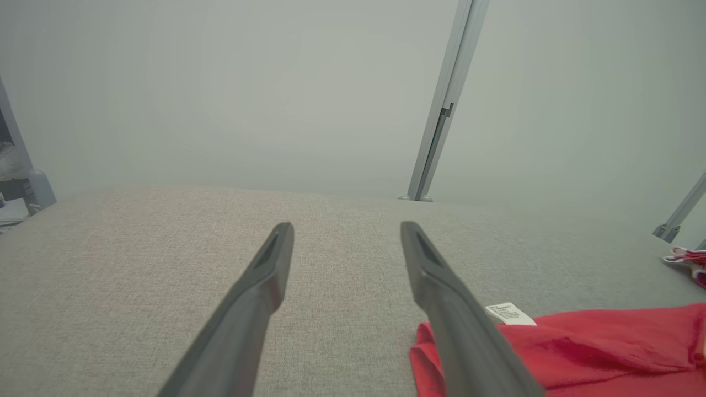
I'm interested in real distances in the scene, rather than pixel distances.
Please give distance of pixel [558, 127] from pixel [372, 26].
Looks like 578mm.
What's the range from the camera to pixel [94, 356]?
I'd estimate 171mm.
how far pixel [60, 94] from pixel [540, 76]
~1130mm
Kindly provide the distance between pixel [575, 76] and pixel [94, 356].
Just about 1007mm.
